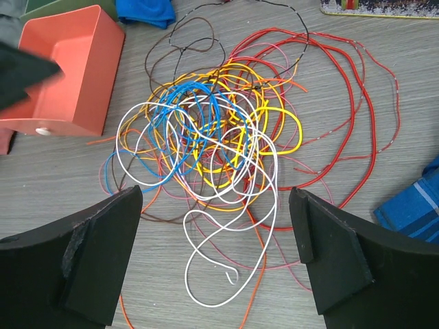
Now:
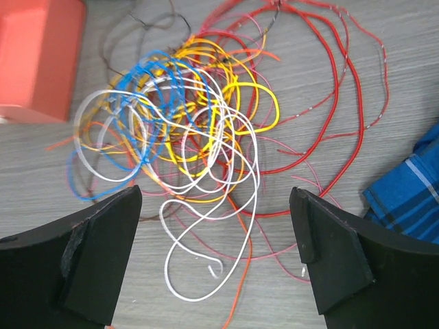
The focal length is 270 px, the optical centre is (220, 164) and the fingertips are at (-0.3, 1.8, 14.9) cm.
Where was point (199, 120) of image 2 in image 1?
[227, 137]
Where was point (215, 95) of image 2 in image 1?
[244, 115]
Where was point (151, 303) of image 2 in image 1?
[170, 307]
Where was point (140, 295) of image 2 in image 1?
[160, 299]
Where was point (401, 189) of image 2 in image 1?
[410, 210]
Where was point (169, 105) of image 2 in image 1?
[202, 120]
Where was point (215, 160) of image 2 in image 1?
[238, 174]
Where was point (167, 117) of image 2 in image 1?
[199, 130]
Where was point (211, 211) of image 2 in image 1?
[230, 222]
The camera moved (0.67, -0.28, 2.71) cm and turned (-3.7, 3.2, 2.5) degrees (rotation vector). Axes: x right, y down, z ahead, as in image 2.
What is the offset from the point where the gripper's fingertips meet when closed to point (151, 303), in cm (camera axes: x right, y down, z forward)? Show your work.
In image 1: (170, 307)
Lens distortion: small
With the camera's turn undone = (170, 307) rotated by (3.7, -3.2, -2.5) degrees = (162, 289)
Disparity in y = 289 - 303 = -14 px
Pixels from centre = 289 - 164 = 125 px
Depth = (focal length * move down - pixels from centre * move ahead) / disparity = (270 * (-0.28) - 125 * 2.71) / (-14) = (-75.6 - 338.75) / (-14) = -414.35 / (-14) = 29.6 cm
Right of the camera ~ -7.7 cm
Down from the camera ~ 15.4 cm
From the fingertips = (right, down, depth) - fingertips = (-7.7, 15.4, 29.6) - (-0.3, 1.8, 14.9) = (-7.4, 13.6, 14.7) cm
Between the fingers? no
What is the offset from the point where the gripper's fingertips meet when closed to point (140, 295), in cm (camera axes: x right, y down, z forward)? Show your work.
In image 1: (160, 299)
Lens distortion: small
With the camera's turn undone = (160, 299) rotated by (3.7, -3.2, -2.5) degrees = (152, 282)
Disparity in y = 282 - 295 = -13 px
Pixels from centre = 282 - 164 = 118 px
Depth = (focal length * move down - pixels from centre * move ahead) / disparity = (270 * (-0.28) - 118 * 2.71) / (-13) = (-75.6 - 319.78) / (-13) = -395.38 / (-13) = 30.4 cm
Right of the camera ~ -9.1 cm
Down from the camera ~ 15.0 cm
From the fingertips = (right, down, depth) - fingertips = (-9.1, 15.0, 30.4) - (-0.3, 1.8, 14.9) = (-8.8, 13.2, 15.5) cm
Between the fingers? no
